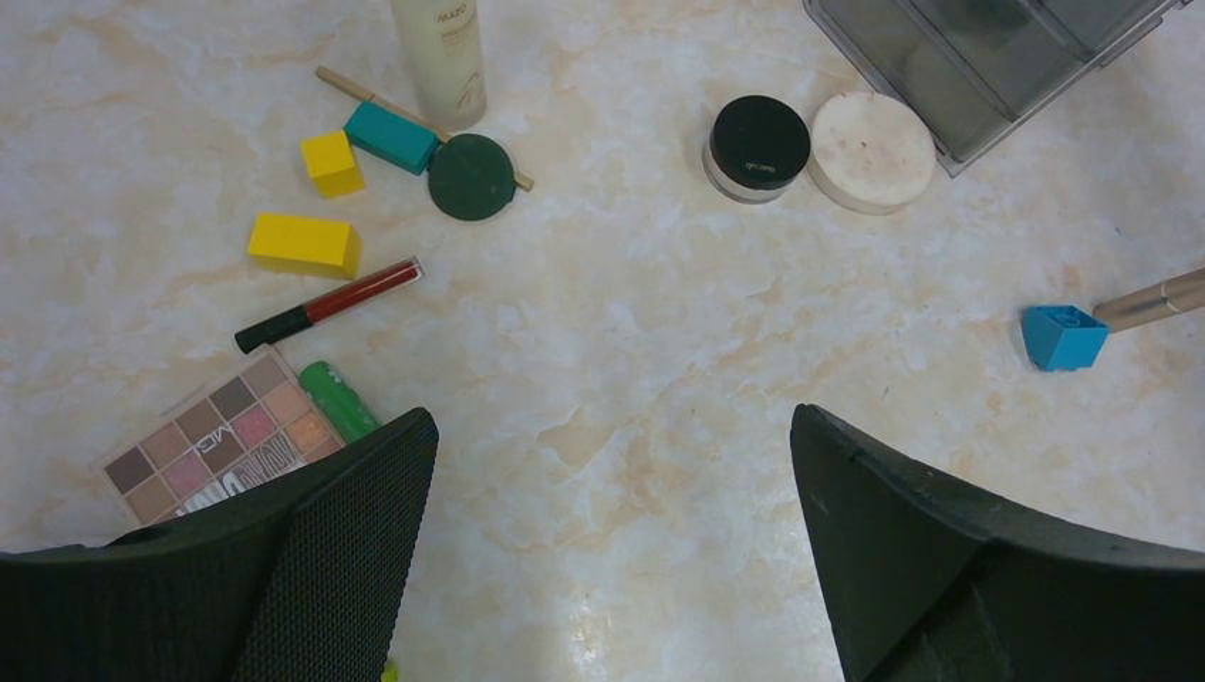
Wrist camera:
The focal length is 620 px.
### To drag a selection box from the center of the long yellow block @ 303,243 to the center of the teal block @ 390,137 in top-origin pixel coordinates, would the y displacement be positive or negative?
negative

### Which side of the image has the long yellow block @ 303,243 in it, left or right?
left

